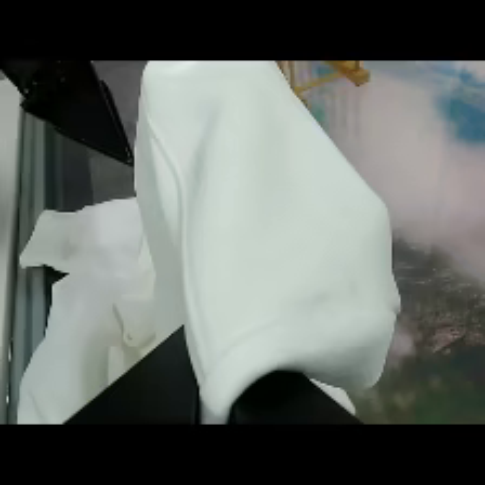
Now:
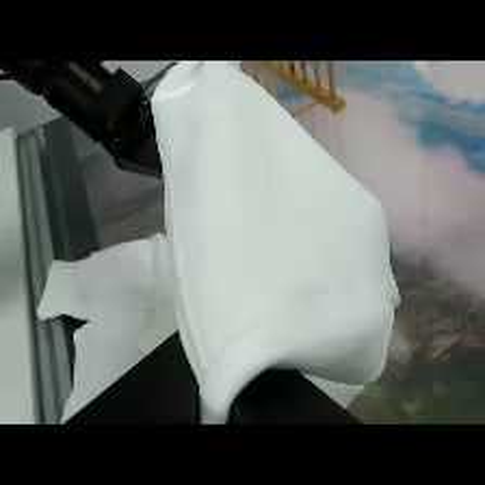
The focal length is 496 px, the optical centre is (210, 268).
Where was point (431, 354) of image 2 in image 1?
[433, 347]
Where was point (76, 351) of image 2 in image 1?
[53, 303]
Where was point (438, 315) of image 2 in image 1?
[444, 308]
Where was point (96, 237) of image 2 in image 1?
[91, 188]
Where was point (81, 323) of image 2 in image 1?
[61, 275]
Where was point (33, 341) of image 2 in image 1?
[11, 290]
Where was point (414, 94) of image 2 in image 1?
out of view
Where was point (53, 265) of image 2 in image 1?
[42, 214]
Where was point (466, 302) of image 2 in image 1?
[475, 296]
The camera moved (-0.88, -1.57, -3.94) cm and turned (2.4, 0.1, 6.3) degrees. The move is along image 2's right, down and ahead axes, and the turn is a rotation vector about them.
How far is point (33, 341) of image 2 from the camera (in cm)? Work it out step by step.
Match in image 1: (11, 290)
Lens distortion: small
Corrected for the turn = (11, 290) rotated by (-2.4, -0.1, -6.3) degrees = (14, 333)
Disparity in x = 14 − 33 = -19 px
Pixels from centre = 14 − 210 = -196 px
Depth = (focal length × move right − pixels from centre × move ahead) / disparity = (496 × (-0.88) − (-196) × (-3.94)) / (-19) = (-436.48 − 772.24) / (-19) = -1208.72 / (-19) = 63.6 cm
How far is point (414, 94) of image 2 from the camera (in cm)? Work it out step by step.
Match in image 1: out of view, so can't triangulate
Depth by eye ≈ 78.7 cm
